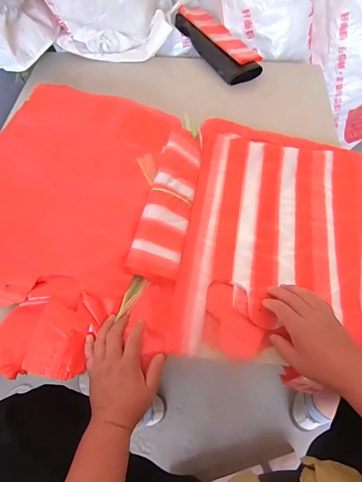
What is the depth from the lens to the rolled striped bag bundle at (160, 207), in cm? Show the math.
Opposite edges: (188, 131), (147, 278)
Physical size across the line of sight ~ 28.5 cm
Size in the image = sqrt((188 - 147)**2 + (278 - 131)**2) = 153 px
Focal length ~ 300 px
Depth = focal length * physical size / size in the image = 300 * 28.5 / 153 = 55.9 cm
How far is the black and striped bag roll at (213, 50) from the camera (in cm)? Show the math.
Opposite edges: (177, 10), (257, 77)
Physical size across the line of sight ~ 28.8 cm
Size in the image = sqrt((257 - 177)**2 + (77 - 10)**2) = 104 px
Depth = focal length * physical size / size in the image = 300 * 28.8 / 104 = 83.1 cm
